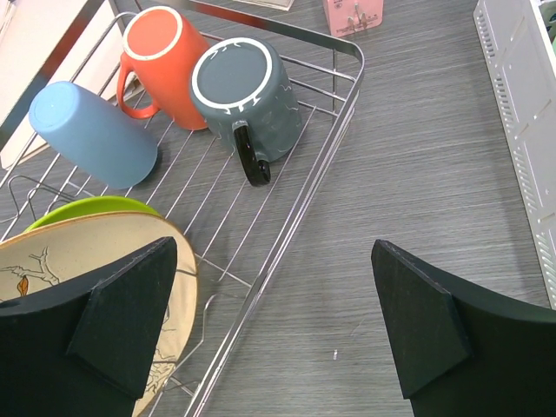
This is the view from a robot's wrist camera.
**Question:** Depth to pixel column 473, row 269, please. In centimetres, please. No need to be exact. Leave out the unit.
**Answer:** 30

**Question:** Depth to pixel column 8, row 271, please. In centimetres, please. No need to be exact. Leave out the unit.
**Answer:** 19

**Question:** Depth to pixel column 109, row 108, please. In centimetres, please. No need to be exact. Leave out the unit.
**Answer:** 31

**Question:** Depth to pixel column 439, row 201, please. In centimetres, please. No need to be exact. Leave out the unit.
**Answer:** 32

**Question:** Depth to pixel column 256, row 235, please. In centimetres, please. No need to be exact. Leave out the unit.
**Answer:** 35

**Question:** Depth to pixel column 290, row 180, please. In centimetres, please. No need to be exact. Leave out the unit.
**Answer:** 36

